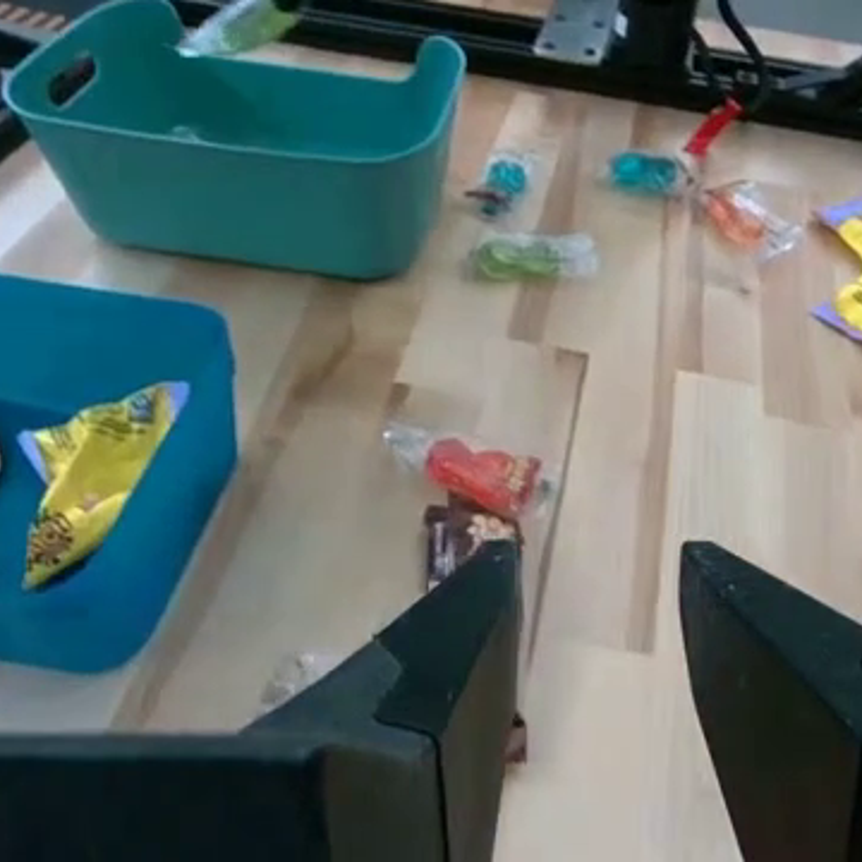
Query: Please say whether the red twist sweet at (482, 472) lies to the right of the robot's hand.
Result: No
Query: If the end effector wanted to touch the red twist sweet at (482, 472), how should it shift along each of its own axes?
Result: Left 3.1 cm, down 6.7 cm, forward 19.8 cm
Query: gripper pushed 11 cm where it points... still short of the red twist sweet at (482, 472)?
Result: Yes
